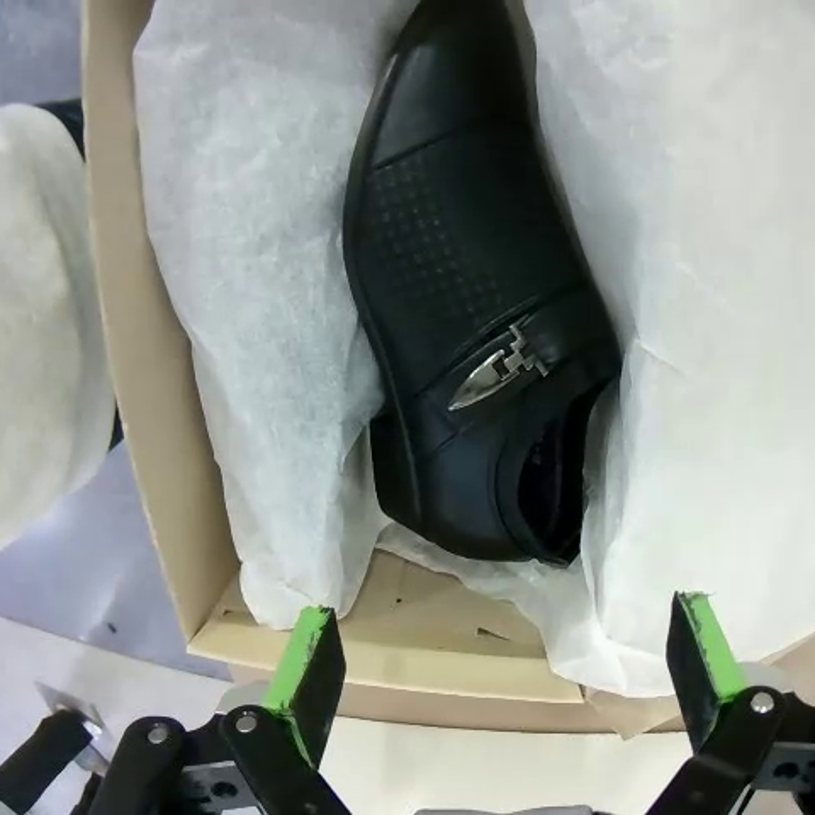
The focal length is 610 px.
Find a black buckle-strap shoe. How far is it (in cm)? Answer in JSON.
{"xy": [483, 313], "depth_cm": 23.5}
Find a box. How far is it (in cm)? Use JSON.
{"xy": [442, 654], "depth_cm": 29.9}
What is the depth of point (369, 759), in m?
0.440
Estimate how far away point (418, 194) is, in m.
0.224
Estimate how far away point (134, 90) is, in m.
0.206
